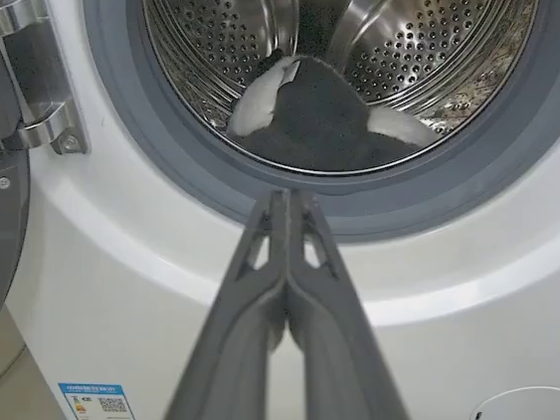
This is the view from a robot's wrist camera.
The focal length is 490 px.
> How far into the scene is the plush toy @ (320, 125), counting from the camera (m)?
Around 0.477 metres.
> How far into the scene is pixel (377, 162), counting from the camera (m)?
Around 0.472 metres.
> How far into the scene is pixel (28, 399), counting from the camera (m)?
Around 0.677 metres.
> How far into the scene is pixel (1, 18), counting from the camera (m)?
Around 0.285 metres.
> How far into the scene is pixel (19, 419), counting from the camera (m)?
Around 0.655 metres.
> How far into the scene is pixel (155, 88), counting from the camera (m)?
Around 0.376 metres.
